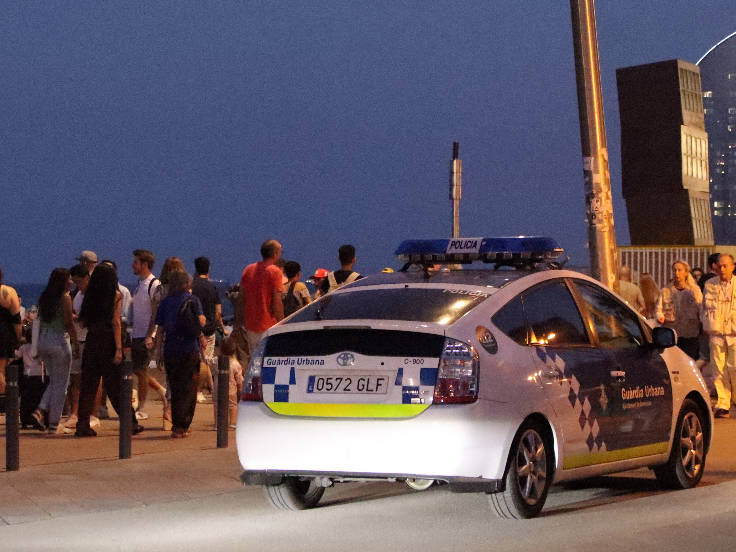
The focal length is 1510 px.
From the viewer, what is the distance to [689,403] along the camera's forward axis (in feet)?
37.9

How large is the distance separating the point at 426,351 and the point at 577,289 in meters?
1.93

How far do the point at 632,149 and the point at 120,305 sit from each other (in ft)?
93.5

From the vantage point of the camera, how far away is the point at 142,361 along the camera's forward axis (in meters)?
16.5

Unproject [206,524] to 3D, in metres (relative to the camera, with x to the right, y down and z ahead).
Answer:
(-1.03, 1.58, 9.62)

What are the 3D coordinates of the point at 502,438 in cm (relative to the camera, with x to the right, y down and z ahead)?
(81, 98, 917)

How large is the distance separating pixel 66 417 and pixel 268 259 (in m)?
2.81

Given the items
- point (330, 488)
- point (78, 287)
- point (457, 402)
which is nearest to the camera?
point (457, 402)

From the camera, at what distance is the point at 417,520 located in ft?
32.3

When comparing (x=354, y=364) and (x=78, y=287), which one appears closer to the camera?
(x=354, y=364)

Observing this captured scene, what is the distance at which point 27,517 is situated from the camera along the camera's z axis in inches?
388

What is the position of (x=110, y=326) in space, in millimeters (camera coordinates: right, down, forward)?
(-2596, 507, 15142)

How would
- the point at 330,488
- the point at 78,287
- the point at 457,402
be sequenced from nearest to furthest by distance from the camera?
the point at 457,402 → the point at 330,488 → the point at 78,287

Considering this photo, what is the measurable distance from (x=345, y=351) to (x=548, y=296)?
1.68 m

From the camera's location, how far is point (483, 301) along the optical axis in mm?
9608

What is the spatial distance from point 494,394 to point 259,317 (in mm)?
6824

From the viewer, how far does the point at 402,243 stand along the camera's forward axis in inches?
451

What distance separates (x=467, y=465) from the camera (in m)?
9.05

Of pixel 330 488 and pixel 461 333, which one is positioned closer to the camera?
pixel 461 333

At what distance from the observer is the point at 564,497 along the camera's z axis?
10927mm

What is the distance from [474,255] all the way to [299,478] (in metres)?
2.37

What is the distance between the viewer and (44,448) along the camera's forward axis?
14.2 m

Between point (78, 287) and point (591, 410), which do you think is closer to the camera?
point (591, 410)
